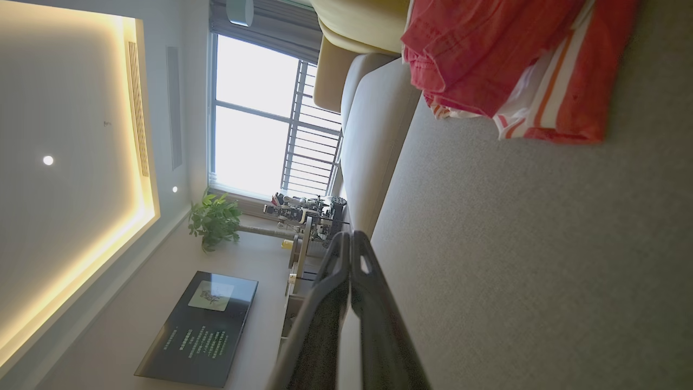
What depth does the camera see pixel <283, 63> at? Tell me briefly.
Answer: I'd say 3.10 m.
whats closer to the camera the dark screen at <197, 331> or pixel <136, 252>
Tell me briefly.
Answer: The dark screen at <197, 331>.
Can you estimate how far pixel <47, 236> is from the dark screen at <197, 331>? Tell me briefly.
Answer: They're about 1.39 m apart.
